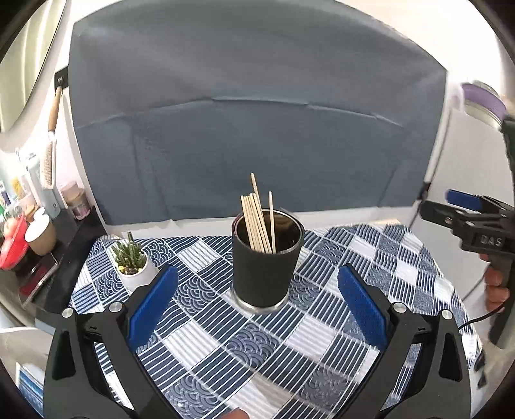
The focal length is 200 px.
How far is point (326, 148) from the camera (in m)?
0.472
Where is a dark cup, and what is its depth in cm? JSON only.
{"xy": [261, 277], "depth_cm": 27.9}
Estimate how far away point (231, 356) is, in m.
0.264
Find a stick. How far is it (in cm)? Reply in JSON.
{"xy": [270, 205], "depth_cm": 32.0}
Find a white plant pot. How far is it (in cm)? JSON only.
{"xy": [147, 274], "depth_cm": 31.6}
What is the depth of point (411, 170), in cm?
56.3
